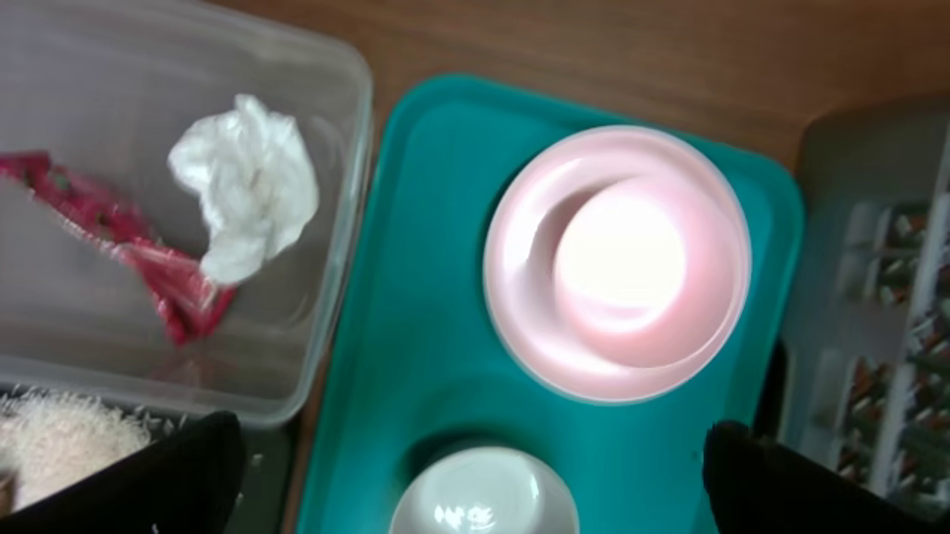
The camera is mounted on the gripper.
The span of the pink plate from edge to edge is 18.6 centimetres.
In reality, the white napkin is 6.5 centimetres wide.
The distance between the camera and the white napkin comes out to 26.8 centimetres.
Between the red wrapper and the pink plate, the one lying at greater depth is the pink plate.
